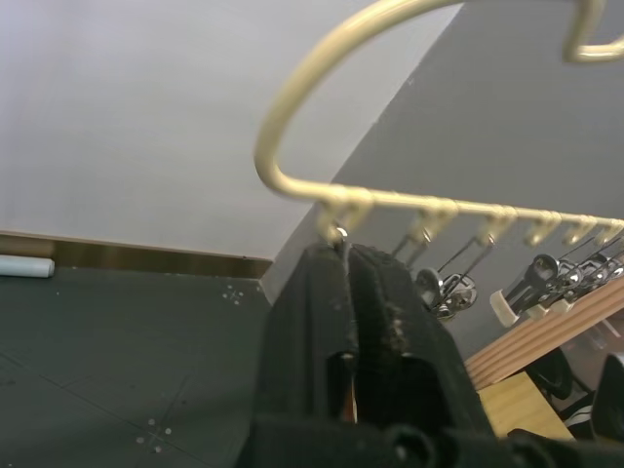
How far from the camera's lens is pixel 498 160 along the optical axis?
31.47 inches

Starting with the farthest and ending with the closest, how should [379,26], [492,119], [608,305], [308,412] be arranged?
[492,119]
[608,305]
[379,26]
[308,412]

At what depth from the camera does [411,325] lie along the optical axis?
0.224 feet

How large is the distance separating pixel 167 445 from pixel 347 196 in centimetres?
93.3

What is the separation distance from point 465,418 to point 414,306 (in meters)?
0.020

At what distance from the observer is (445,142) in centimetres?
87.4

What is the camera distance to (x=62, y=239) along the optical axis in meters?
0.882

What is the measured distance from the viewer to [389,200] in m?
0.116

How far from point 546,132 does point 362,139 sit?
1.441 feet

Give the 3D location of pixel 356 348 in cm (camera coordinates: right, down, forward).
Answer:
(0.8, 2.0, 6.6)

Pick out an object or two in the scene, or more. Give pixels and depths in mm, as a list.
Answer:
- clip (336, 235): 97 mm

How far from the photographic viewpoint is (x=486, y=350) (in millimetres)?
551

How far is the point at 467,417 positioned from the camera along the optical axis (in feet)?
0.201

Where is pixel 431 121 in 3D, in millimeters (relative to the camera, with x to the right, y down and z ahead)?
(280, -264, 890)

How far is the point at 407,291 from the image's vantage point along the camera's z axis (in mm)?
75

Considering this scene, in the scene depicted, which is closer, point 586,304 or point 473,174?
point 586,304

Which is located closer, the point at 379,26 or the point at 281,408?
the point at 281,408

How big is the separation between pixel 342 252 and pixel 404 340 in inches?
1.22
